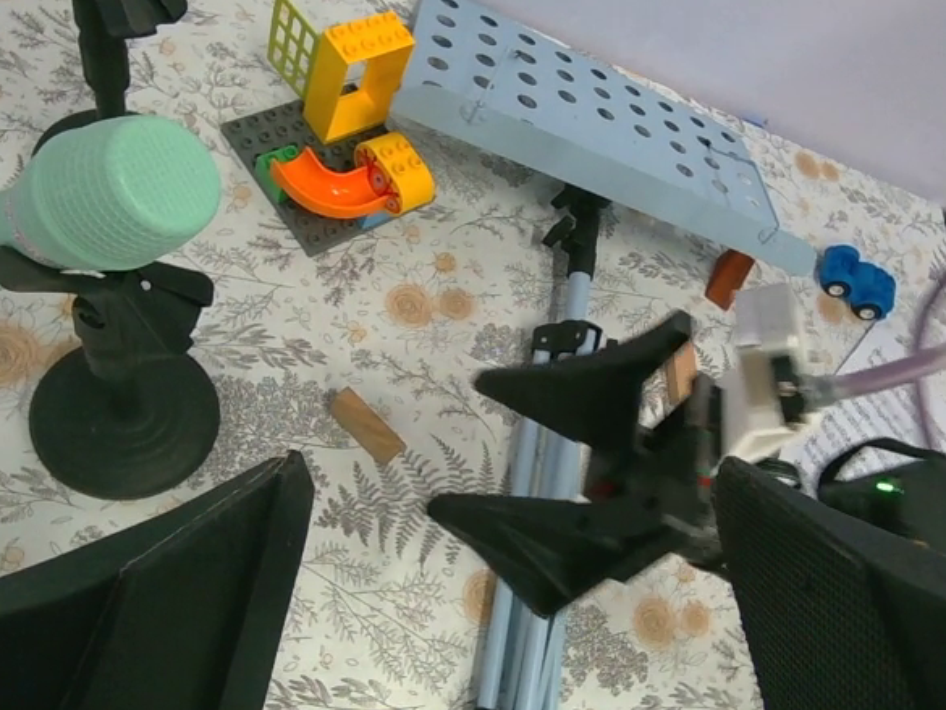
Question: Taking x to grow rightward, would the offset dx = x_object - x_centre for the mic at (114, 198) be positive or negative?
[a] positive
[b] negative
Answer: b

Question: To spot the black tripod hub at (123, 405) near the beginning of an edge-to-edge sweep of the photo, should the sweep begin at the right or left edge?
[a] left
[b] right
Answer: a

